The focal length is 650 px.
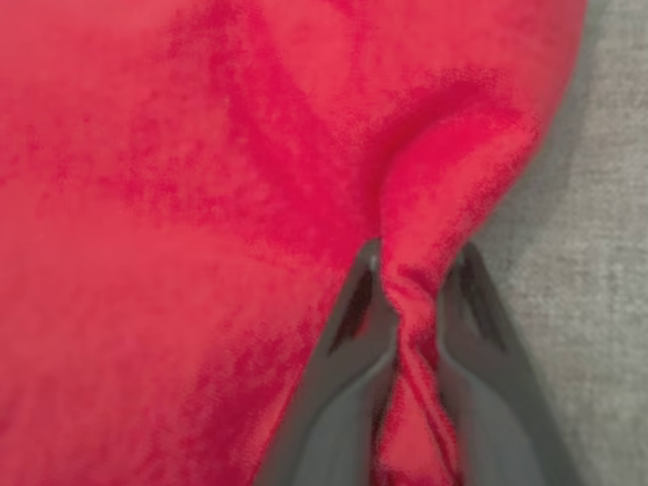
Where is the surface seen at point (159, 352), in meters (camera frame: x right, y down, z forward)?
(-0.026, 0.018, 0.110)

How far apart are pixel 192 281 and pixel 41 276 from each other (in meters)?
0.03

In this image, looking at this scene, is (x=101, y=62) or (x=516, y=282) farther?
(x=101, y=62)

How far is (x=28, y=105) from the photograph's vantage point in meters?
0.15

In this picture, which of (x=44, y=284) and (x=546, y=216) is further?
(x=44, y=284)

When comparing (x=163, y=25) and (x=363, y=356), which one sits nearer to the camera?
(x=363, y=356)

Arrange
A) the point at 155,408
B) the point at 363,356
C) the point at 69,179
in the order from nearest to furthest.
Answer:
1. the point at 363,356
2. the point at 155,408
3. the point at 69,179

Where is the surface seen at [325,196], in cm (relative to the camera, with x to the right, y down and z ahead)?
(0.0, -0.8, 11.0)

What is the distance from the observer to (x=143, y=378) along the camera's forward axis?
10.8cm

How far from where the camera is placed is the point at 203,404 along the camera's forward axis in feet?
0.33

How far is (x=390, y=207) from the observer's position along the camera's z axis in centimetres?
9.9

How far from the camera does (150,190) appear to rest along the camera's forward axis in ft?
0.42

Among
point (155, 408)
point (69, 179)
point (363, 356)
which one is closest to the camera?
point (363, 356)

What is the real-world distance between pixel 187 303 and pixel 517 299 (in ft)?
0.18

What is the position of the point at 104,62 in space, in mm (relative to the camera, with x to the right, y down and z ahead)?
(-46, -38, 140)

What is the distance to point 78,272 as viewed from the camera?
125 millimetres

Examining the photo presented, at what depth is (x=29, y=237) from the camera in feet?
0.44

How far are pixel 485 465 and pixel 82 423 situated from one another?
0.07 metres

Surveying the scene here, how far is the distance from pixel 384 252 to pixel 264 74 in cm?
4.8

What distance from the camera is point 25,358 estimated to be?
0.386 feet

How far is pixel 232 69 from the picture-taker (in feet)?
0.42

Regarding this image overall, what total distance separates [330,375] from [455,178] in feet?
0.12
